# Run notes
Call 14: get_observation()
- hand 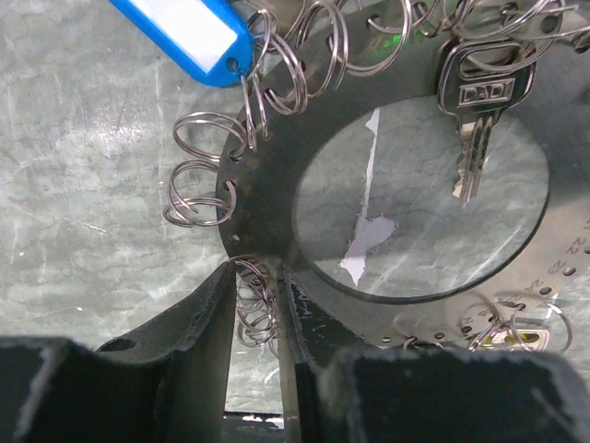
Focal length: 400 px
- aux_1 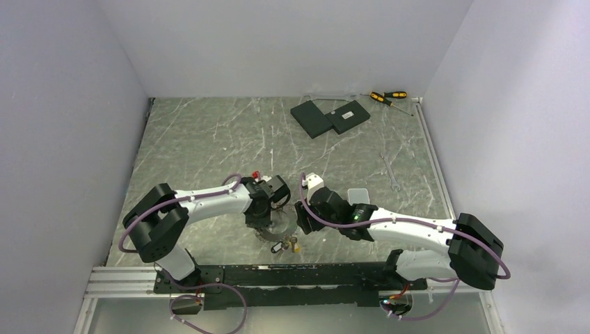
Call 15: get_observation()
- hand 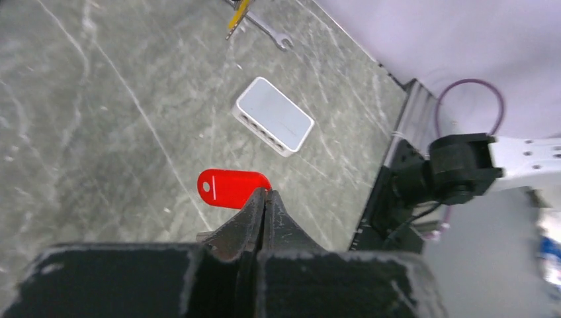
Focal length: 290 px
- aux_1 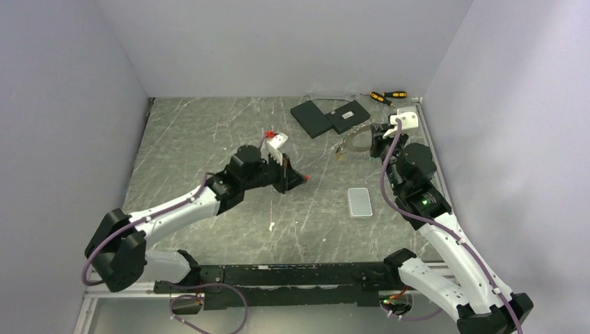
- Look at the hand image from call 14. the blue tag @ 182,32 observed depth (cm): 10.4
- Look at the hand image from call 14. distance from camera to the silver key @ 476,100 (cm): 11.8
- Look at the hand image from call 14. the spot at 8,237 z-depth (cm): 15.4
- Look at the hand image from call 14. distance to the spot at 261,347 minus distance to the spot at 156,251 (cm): 3.3
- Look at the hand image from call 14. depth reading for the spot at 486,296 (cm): 16.4
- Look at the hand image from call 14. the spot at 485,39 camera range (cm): 11.0
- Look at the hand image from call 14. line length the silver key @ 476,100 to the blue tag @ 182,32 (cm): 8.5
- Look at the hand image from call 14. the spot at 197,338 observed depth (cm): 7.9
